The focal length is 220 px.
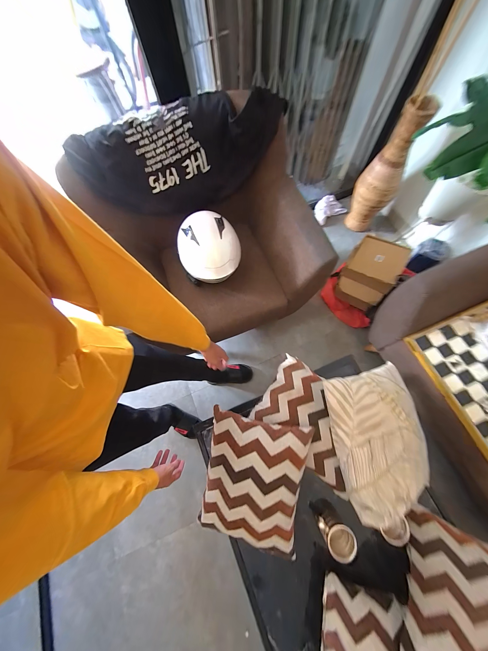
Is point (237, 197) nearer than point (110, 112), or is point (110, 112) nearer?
point (237, 197)

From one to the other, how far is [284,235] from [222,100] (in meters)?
0.517

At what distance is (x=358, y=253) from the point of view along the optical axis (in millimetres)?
1263

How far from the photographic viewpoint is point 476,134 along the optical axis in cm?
72.6

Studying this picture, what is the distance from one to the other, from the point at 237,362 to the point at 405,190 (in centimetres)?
161.9

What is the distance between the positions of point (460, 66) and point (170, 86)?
49.91 inches

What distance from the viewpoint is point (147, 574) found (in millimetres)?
1013

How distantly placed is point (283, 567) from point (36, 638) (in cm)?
121.7

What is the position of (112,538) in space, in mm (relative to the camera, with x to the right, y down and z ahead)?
(-637, 1034, 1046)

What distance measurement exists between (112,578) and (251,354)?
1251mm

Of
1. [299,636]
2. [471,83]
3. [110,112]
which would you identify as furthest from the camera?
[110,112]

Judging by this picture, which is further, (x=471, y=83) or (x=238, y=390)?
(x=238, y=390)

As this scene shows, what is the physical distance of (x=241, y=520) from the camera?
568 mm

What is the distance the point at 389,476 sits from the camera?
495 millimetres

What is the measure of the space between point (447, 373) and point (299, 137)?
5.849ft

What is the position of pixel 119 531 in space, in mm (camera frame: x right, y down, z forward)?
(-610, 1013, 1059)

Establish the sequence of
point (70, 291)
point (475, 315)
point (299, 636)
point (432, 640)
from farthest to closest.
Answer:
1. point (475, 315)
2. point (299, 636)
3. point (432, 640)
4. point (70, 291)

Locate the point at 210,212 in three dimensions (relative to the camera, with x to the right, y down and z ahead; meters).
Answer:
(-0.131, -0.447, 0.850)

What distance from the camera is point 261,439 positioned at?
0.575m

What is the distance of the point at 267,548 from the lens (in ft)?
1.884

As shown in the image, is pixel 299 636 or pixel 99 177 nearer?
pixel 299 636

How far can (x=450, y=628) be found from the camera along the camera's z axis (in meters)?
0.468

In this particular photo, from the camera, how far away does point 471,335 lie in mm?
860
